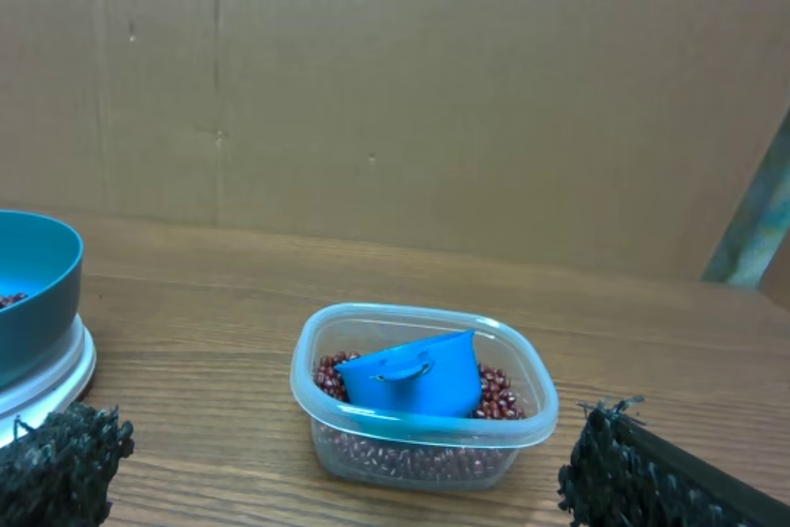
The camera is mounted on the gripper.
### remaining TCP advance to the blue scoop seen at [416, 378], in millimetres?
Around 139 millimetres forward.

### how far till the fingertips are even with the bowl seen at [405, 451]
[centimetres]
Roughly 12.8 centimetres ahead of the tips.

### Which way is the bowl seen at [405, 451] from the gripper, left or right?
Right, judging by the image.

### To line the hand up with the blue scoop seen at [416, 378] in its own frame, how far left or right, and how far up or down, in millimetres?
Move the gripper 35 millimetres right and 96 millimetres down.

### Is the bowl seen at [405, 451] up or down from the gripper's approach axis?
In the gripper's frame, the vertical direction toward the bowl seen at [405, 451] is down.

